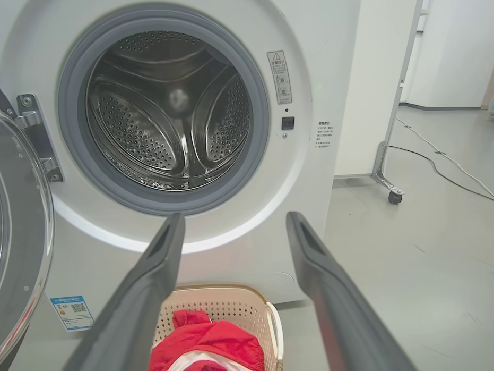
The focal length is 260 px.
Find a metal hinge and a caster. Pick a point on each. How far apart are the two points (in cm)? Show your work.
Metal hinge: pixel (31, 120), depth ≈ 33.6 cm
Caster: pixel (393, 197), depth ≈ 100.8 cm
Offset across the image ≈ 92.3 cm
Depth offset = 100.8 − 33.6 = 67.2 cm
Total distance = √(offset across the image² + depth offset²) = √(92.3² + 67.2²) = 114.2 cm
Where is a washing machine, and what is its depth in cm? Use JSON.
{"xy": [205, 99], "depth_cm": 65.9}
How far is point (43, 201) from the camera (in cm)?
26.1
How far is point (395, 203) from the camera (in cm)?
101.0
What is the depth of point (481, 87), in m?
2.43
